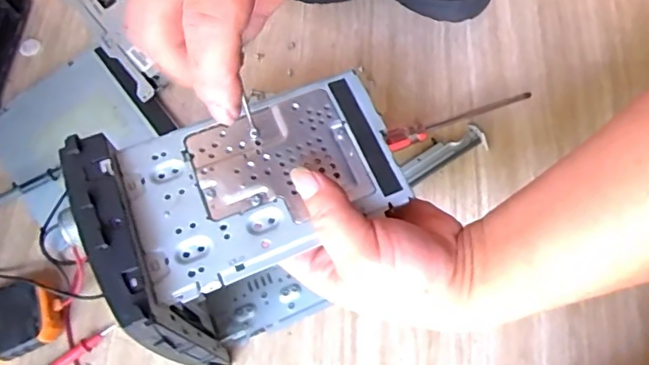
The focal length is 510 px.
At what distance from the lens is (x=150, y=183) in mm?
298

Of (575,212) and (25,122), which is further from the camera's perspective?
(25,122)

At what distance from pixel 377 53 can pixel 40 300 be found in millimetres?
390

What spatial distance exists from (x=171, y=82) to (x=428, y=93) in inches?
10.50

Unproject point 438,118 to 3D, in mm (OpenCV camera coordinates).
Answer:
(116, -66, 512)

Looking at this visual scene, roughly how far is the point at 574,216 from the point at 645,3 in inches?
16.96

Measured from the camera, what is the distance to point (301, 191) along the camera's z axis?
11.04 inches

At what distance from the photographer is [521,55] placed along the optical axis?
0.520 meters

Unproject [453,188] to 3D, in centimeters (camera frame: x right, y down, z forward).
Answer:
(12.4, 0.5, 48.3)

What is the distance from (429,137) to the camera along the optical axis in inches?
19.54

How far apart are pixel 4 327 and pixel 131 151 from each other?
25.5 centimetres

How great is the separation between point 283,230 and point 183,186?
6.3cm

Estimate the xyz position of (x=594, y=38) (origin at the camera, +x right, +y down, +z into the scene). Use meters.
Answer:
(0.284, -0.152, 0.519)

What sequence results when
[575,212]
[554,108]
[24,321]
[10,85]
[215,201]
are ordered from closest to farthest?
[575,212] → [215,201] → [24,321] → [554,108] → [10,85]

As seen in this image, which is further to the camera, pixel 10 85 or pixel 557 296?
pixel 10 85

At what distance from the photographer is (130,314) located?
0.252m

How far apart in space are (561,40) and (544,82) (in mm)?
55

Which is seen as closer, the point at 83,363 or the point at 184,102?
the point at 83,363

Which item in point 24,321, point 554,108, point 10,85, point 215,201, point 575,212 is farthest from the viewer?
point 10,85

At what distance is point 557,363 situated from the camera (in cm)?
42.6

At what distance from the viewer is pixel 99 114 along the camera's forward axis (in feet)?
1.739

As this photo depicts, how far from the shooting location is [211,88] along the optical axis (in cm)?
20.1

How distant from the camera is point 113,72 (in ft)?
1.788
